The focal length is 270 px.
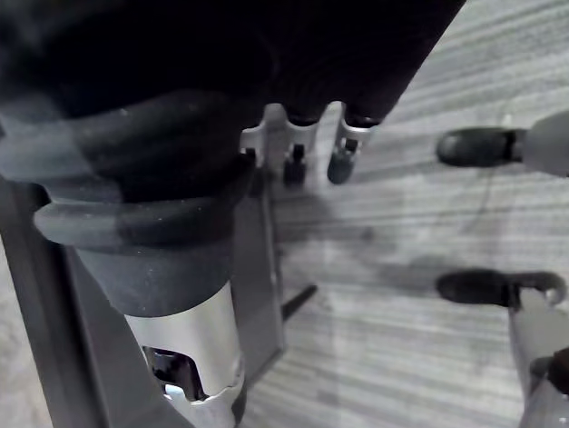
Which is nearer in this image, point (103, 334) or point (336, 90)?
point (336, 90)

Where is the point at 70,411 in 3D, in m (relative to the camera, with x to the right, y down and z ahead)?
(-0.215, 0.198, 0.258)

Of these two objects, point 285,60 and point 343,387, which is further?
point 343,387

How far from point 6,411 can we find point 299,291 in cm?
64.6

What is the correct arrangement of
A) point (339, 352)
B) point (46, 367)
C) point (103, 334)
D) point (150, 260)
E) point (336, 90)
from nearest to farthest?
point (150, 260)
point (336, 90)
point (46, 367)
point (103, 334)
point (339, 352)

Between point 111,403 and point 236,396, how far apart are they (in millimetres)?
305

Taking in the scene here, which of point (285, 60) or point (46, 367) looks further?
point (46, 367)

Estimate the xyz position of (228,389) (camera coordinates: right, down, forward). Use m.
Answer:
(-0.018, 0.055, 0.084)

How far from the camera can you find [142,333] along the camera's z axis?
70 mm

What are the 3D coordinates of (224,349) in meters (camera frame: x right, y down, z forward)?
(-0.018, 0.040, 0.080)

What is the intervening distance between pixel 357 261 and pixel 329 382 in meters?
0.383

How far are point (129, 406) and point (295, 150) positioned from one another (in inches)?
14.02

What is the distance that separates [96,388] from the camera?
280 millimetres

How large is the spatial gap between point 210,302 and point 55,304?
28.4cm

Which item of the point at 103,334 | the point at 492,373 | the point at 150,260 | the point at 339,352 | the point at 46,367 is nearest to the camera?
the point at 150,260

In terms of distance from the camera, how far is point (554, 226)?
0.478 m

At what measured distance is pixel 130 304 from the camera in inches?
2.52

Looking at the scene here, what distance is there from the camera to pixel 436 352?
61.5 centimetres

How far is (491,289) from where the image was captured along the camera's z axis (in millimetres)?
541

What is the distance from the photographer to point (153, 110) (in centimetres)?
4.3

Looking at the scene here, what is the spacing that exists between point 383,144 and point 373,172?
6.2 cm

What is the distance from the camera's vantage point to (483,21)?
493mm

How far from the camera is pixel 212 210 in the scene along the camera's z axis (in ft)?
0.197
